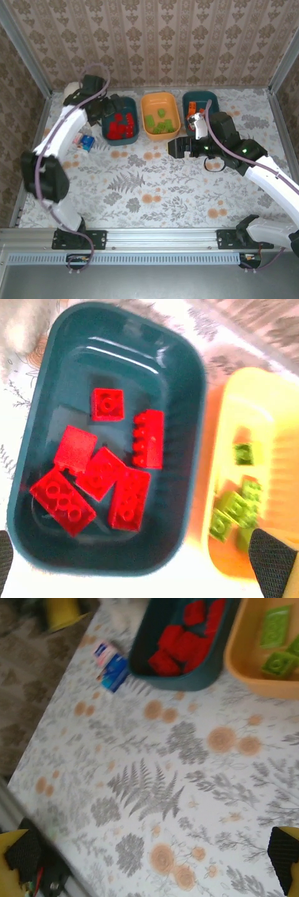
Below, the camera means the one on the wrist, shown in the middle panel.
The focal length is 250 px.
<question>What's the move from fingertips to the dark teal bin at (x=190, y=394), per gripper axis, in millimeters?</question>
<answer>right 71, up 9 and forward 208</answer>
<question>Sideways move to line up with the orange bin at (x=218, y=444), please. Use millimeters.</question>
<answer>right 97</answer>
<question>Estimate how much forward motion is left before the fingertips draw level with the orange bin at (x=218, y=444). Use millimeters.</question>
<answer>170</answer>
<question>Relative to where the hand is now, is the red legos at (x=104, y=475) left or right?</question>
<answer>left</answer>
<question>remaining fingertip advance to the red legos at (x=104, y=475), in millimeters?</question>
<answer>151</answer>
